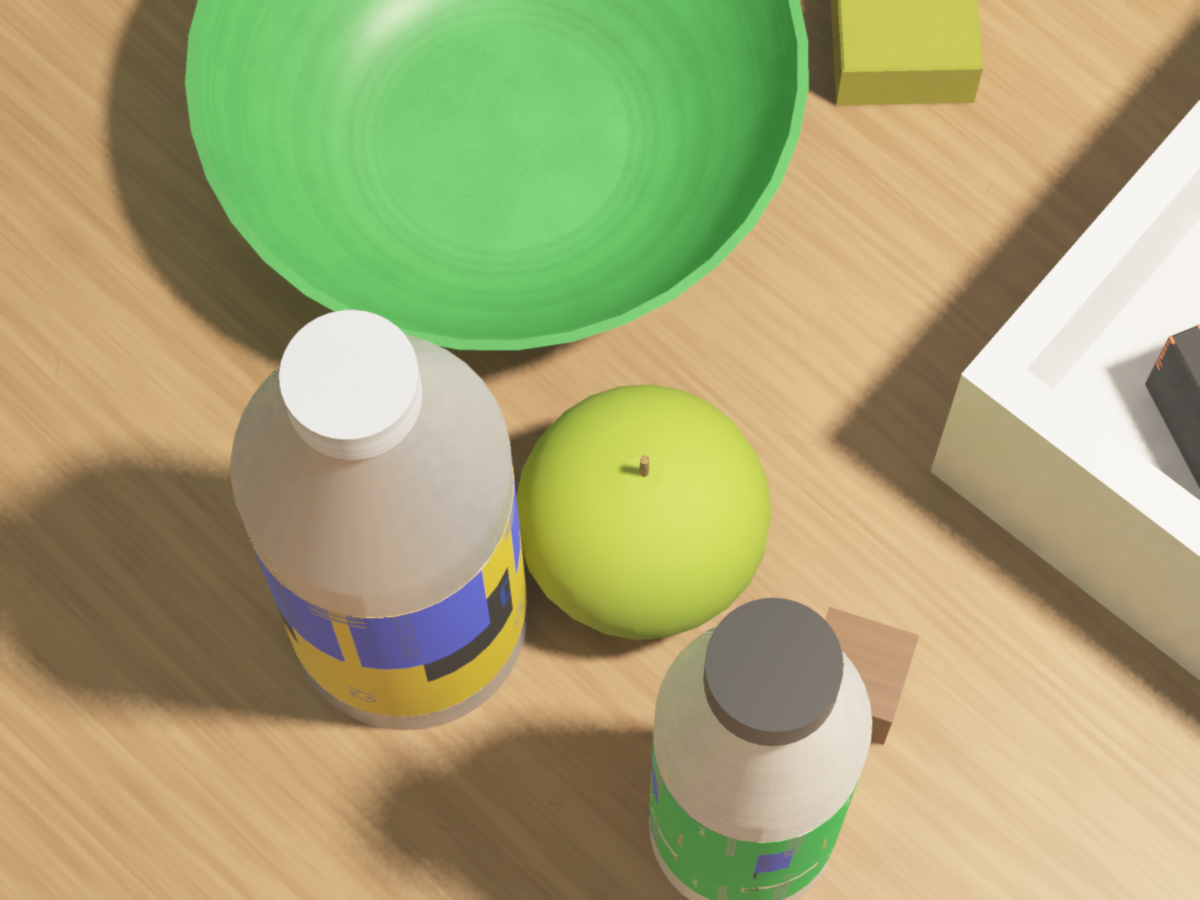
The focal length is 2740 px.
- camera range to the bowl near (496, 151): 0.81 m
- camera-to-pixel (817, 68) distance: 0.82 m
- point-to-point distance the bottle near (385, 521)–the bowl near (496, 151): 0.22 m
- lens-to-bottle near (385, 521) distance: 0.62 m
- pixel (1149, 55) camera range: 0.82 m
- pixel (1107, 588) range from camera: 0.75 m
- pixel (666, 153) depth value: 0.80 m
